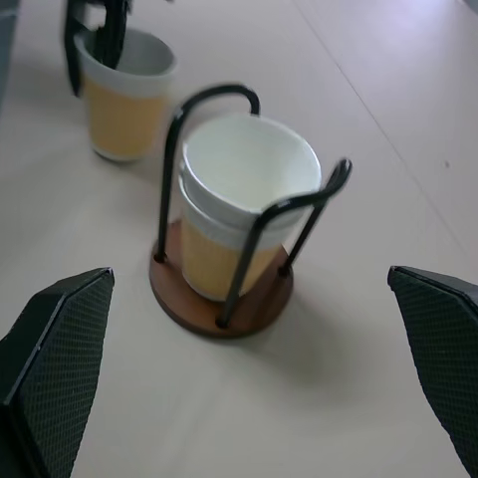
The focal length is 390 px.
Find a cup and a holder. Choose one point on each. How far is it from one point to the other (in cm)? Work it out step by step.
Cup: at (125, 97), depth ≈ 28.1 cm
Holder: at (242, 316), depth ≈ 26.5 cm
Gap across the image ≈ 17.4 cm
Depth gap = 28.1 − 26.5 = 1.6 cm
Distance = √(gap across the image² + depth gap²) = √(17.4² + 1.6²) = 17.5 cm
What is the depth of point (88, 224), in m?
0.297
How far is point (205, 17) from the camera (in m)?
0.524
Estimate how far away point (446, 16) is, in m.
0.695
